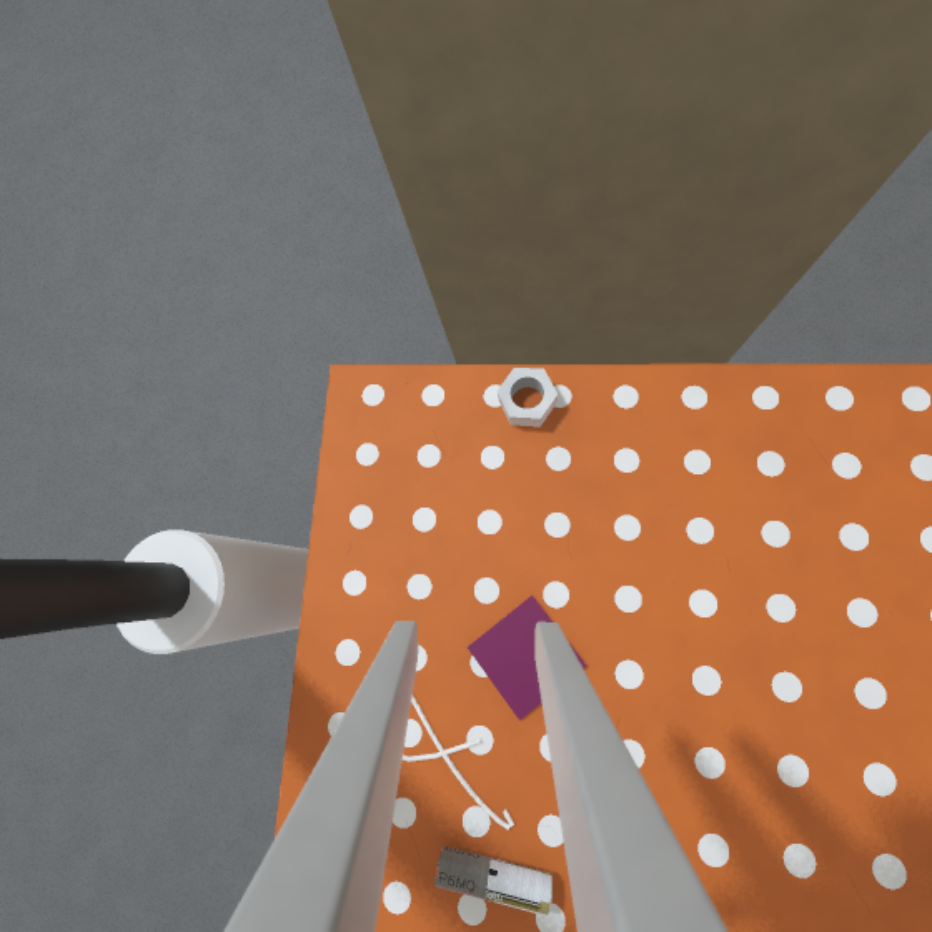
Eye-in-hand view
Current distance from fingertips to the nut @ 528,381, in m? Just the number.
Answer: 0.280
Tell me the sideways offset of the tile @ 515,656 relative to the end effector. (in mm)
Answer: right by 27
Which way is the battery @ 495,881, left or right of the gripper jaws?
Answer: right
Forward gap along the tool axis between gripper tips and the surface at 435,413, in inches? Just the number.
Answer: 11.1
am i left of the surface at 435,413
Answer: No
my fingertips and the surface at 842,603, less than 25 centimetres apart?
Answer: No
